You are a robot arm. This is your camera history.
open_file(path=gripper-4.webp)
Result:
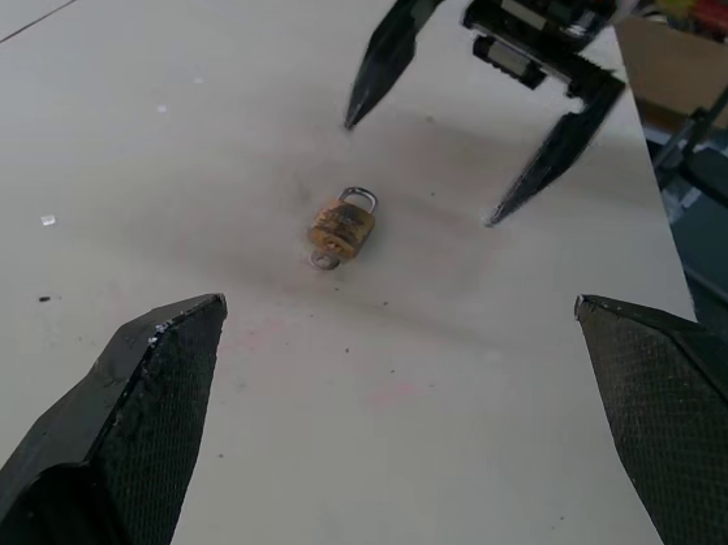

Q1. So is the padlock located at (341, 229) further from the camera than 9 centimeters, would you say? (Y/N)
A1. Y

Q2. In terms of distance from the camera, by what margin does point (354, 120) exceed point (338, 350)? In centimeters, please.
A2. approximately 5.1 centimeters

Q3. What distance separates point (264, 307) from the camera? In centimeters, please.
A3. approximately 19.3 centimeters

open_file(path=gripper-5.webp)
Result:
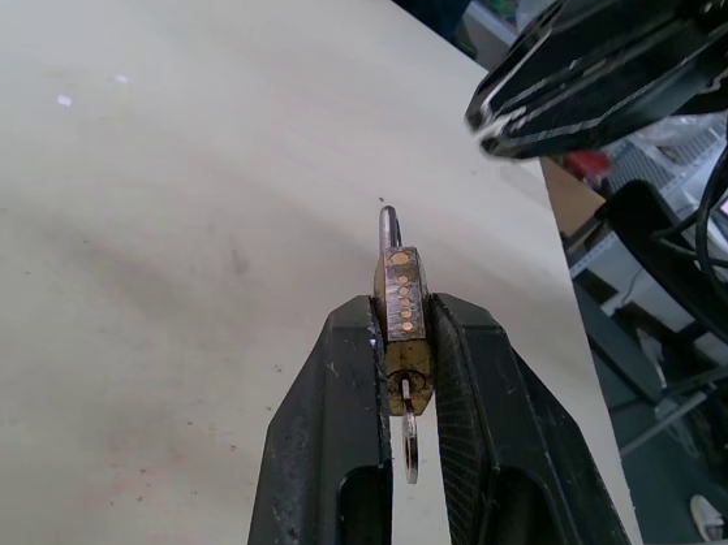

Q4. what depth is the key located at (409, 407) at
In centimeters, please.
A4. approximately 9.2 centimeters

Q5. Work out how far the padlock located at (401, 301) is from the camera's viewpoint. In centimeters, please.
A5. approximately 9.5 centimeters

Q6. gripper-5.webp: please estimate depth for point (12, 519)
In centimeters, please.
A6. approximately 10.1 centimeters

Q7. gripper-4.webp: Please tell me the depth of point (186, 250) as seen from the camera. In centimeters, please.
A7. approximately 20.2 centimeters

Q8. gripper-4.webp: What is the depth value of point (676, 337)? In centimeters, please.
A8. approximately 7.5 centimeters

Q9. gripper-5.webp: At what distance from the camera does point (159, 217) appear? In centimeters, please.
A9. approximately 17.6 centimeters

